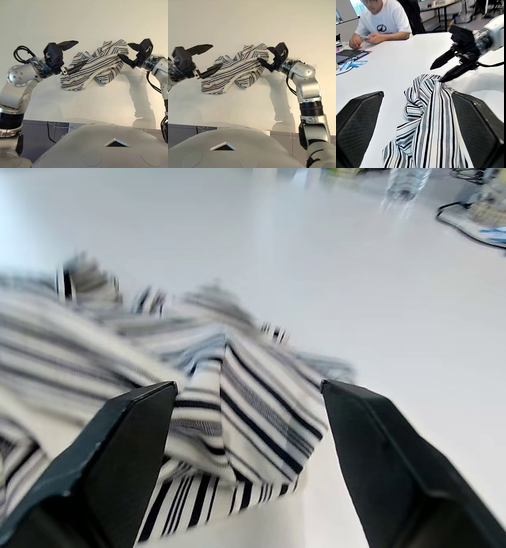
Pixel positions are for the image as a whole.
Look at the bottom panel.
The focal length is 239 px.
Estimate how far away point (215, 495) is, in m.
0.12
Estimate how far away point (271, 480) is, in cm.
12.4
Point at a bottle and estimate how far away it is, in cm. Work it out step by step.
Position in the image: (407, 180)
Endpoints: (387, 185), (424, 185)
Apparent span = 424 - 387 = 37 px
Actual span ~ 7.2 cm
Distance = focal length * actual span / apparent span = 239 * 7.2 / 37 = 46.5 cm
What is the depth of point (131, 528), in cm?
6.7
